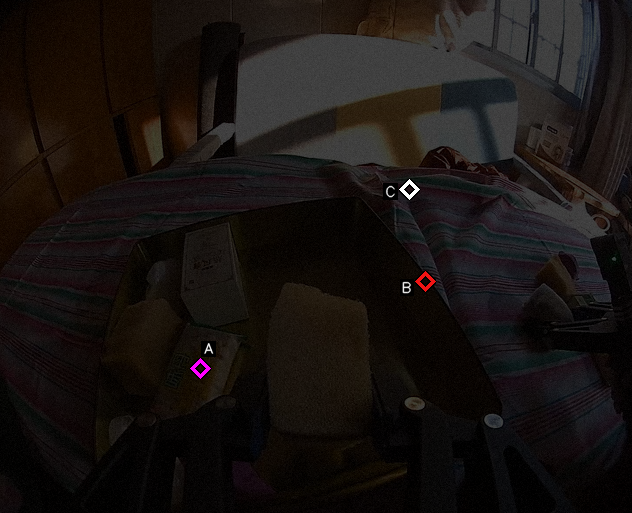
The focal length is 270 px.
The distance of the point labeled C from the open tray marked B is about 278 millimeters.
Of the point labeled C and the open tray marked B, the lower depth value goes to the open tray marked B.
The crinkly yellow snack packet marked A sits 181 millimeters from the camera.
